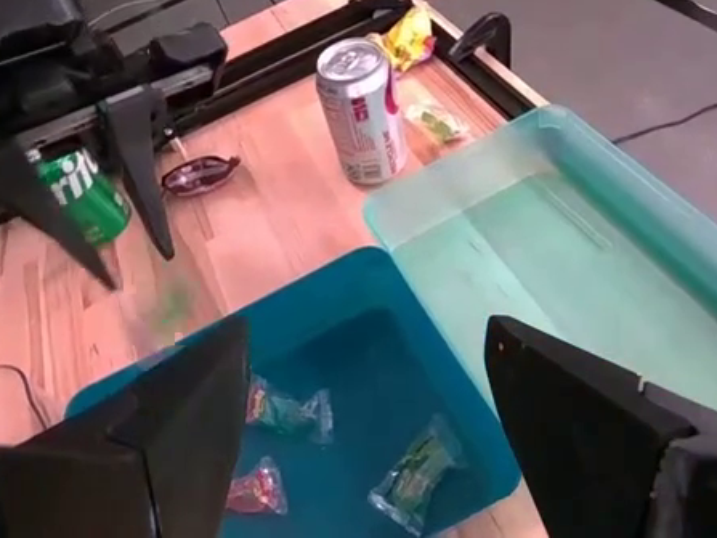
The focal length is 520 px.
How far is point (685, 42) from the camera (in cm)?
168.9
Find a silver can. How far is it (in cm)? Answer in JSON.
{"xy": [356, 113], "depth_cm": 42.6}
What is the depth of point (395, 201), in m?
0.421
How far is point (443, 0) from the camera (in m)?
2.133
